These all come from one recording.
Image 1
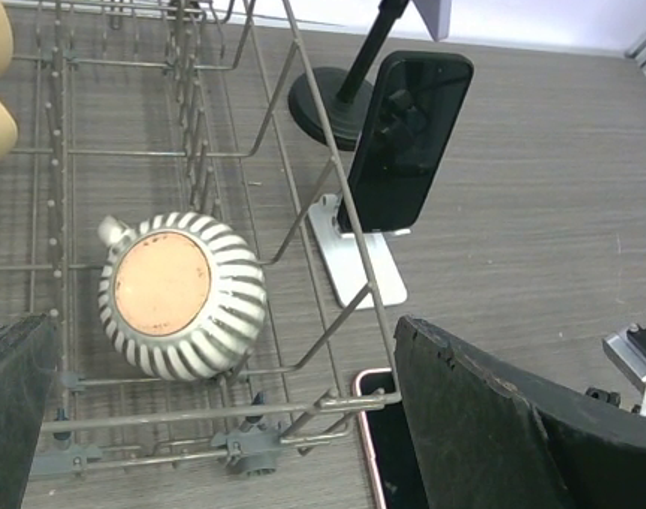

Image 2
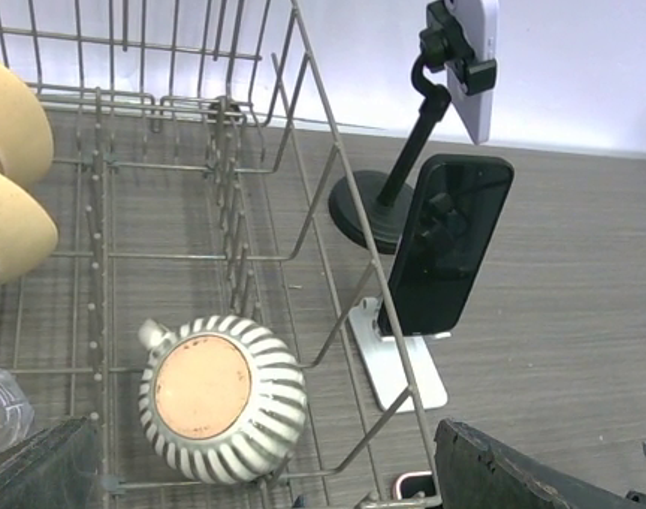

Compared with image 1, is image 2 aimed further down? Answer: No.
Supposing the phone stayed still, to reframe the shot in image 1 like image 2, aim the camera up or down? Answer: Up.
